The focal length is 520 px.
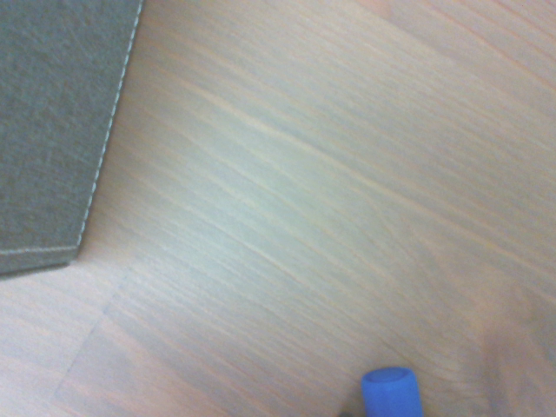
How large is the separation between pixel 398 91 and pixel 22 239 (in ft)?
0.337

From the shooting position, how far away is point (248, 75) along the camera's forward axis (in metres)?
0.146

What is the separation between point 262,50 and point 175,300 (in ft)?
0.239

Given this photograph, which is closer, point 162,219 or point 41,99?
point 41,99

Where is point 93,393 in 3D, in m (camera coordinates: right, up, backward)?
(-0.049, -0.049, -0.142)

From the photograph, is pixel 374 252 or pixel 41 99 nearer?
pixel 41 99

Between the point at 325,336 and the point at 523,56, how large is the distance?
9.7cm

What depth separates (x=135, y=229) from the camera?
5.64 inches

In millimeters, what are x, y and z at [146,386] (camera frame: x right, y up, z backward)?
(-35, -48, -143)

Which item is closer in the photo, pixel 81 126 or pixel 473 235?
pixel 81 126

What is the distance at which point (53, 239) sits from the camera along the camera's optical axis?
119 mm

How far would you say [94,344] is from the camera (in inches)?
5.59

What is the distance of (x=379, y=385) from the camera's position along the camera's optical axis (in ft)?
0.438

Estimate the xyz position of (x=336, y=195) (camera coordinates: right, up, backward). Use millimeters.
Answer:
(16, 4, -147)

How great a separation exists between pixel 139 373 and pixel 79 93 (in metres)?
0.075

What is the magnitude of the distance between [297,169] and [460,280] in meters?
0.056

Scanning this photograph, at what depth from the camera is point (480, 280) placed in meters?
0.149

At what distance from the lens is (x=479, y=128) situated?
0.493 feet

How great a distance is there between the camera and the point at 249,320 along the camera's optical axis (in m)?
0.145

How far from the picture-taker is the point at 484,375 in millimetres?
149

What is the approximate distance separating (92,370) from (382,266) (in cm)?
8.4
